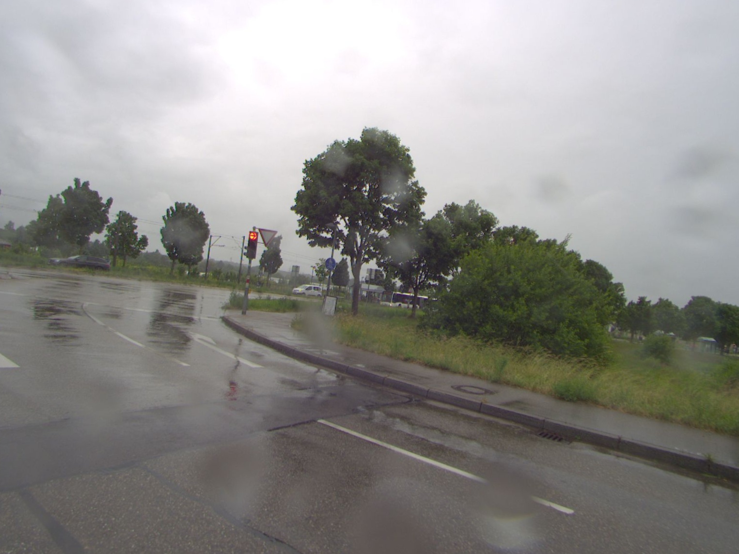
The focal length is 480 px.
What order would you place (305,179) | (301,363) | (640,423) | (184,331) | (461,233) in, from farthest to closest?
(461,233) > (305,179) > (184,331) > (301,363) > (640,423)

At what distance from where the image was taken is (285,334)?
14059 millimetres

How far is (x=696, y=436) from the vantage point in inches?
289

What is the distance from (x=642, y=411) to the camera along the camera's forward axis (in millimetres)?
8351

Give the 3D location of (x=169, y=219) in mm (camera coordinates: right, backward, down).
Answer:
(-23612, -56013, -6511)

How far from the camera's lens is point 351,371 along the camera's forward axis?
9.76 m

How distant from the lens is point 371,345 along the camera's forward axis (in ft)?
42.8

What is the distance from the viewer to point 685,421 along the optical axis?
314 inches

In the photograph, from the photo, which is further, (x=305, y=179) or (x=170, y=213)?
(x=170, y=213)

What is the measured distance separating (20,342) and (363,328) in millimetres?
9734

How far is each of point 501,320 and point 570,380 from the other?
31.5 feet

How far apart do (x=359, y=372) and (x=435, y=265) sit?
24.9m

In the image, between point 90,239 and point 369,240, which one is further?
point 90,239

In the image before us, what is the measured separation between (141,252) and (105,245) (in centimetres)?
473

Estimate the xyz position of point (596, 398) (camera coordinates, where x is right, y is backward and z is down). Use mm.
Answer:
(4196, -8919, 2156)

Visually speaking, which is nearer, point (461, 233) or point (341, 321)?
point (341, 321)

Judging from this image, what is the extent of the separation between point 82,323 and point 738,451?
41.4 ft

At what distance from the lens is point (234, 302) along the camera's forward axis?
76.1ft

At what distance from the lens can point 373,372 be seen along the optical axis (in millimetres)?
9497

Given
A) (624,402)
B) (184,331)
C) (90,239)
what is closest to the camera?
(624,402)

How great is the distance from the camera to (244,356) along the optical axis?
9.74 m

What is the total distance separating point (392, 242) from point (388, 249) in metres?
0.46

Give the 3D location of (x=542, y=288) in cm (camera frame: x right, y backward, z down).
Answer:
(723, -2021, 49)
